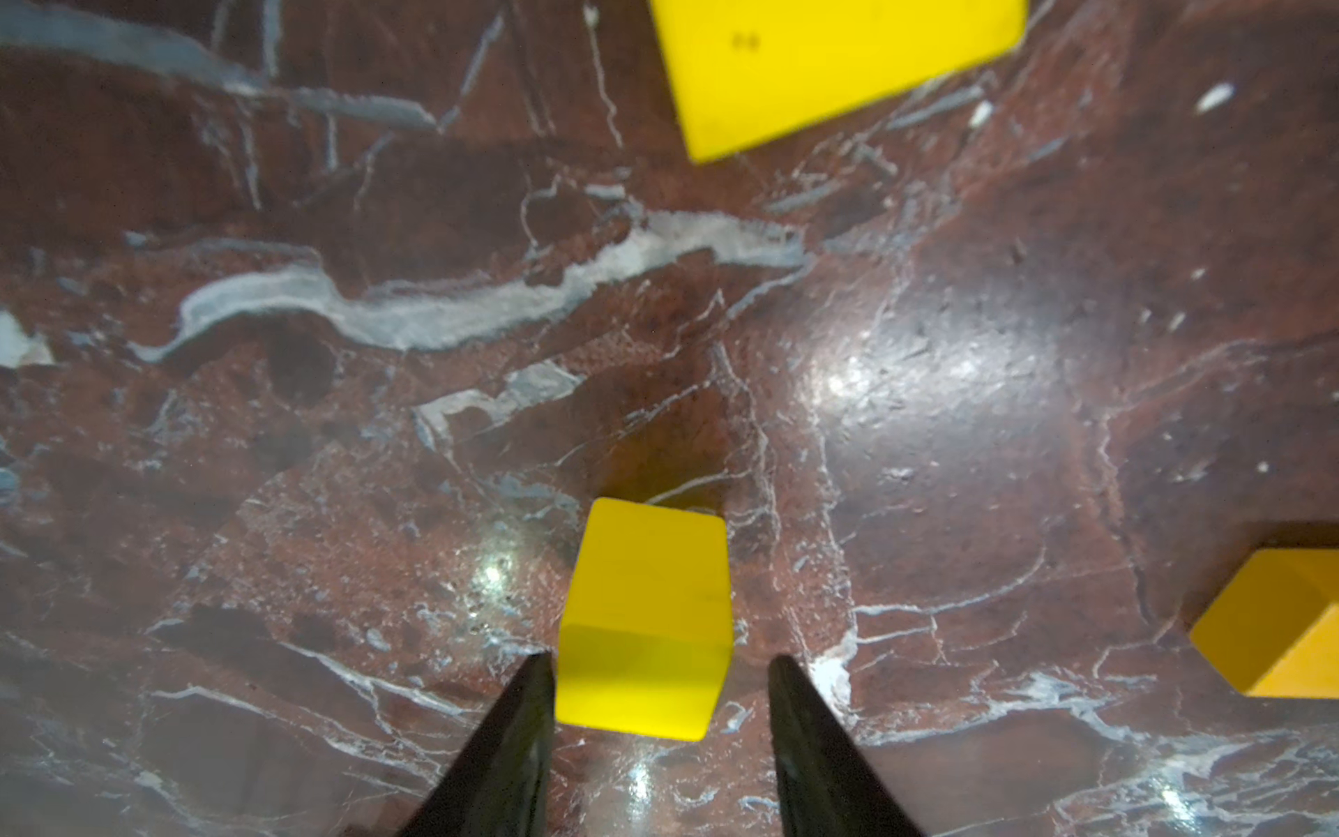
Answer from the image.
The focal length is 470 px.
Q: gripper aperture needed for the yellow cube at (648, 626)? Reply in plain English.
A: About 1.1 inches.
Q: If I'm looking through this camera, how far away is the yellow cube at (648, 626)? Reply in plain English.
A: Maybe 3.1 inches.
